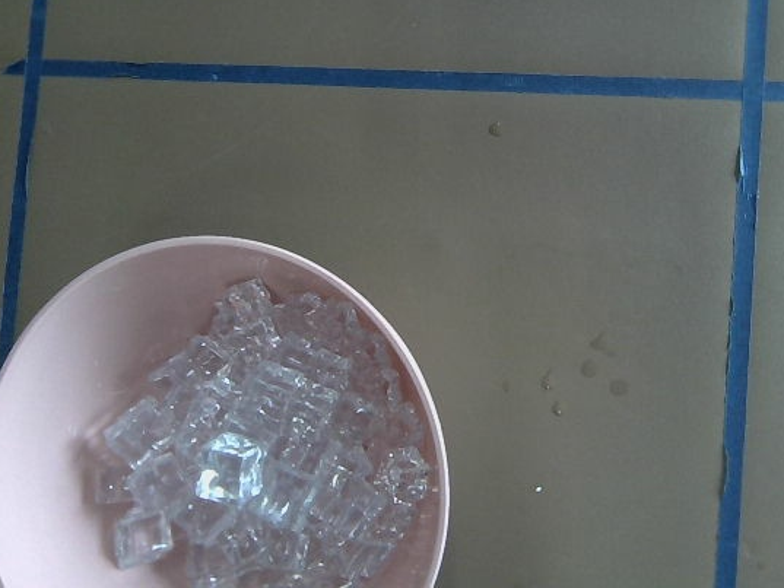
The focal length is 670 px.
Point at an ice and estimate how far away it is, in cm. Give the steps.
Position in the image: (143, 533)
Edge pixels: (114, 542), (169, 530)
Apparent size = √((169 − 114)² + (542 − 530)²) = 56 px
True size ≈ 2.9 cm
Distance = focal length × true size ÷ apparent size = 670 × 2.9 ÷ 56 = 34.7 cm
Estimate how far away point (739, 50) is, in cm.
34.6
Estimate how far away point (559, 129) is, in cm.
35.6
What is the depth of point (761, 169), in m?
0.34
